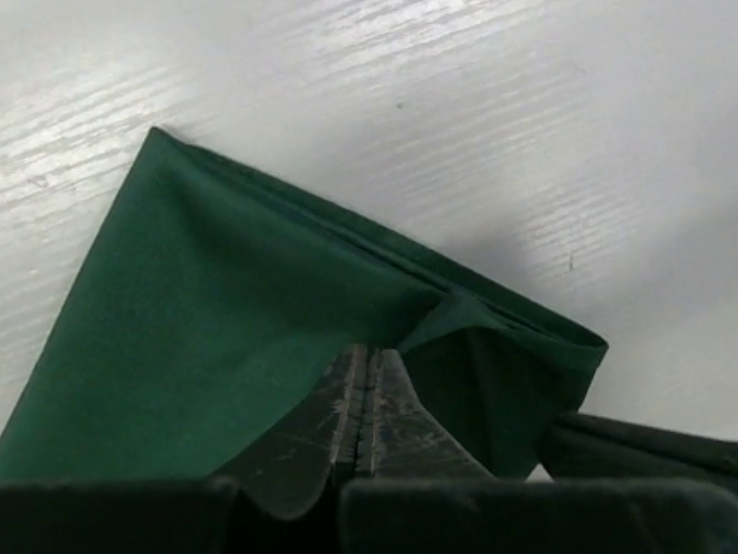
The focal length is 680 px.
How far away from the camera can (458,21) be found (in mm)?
211

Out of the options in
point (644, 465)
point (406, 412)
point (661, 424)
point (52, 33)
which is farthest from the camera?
point (661, 424)

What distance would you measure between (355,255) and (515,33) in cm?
8.8

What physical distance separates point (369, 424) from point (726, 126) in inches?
8.09

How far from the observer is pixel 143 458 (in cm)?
22.6

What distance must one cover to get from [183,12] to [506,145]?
10.8cm

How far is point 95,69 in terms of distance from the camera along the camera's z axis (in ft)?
0.64

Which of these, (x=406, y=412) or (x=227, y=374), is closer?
(x=406, y=412)

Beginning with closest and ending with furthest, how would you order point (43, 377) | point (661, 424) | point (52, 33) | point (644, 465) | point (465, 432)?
point (644, 465), point (52, 33), point (43, 377), point (465, 432), point (661, 424)

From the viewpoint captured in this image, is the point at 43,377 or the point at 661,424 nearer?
the point at 43,377

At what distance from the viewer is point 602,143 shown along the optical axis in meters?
0.23

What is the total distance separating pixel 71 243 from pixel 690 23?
8.46 inches

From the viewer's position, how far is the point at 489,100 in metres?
0.22

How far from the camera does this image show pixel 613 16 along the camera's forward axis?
0.722 feet

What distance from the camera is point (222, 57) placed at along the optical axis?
0.660ft

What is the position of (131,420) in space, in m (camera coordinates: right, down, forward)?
(-0.077, 0.047, 0.222)

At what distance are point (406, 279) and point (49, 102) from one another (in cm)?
11.9

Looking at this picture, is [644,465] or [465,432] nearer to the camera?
[644,465]

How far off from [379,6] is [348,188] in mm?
56

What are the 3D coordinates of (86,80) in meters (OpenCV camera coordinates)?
(-0.081, -0.056, 0.196)

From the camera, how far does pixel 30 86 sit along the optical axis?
19.4 centimetres

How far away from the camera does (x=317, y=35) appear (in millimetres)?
205

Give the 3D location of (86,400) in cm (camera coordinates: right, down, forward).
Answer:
(-9.0, 3.9, 21.7)
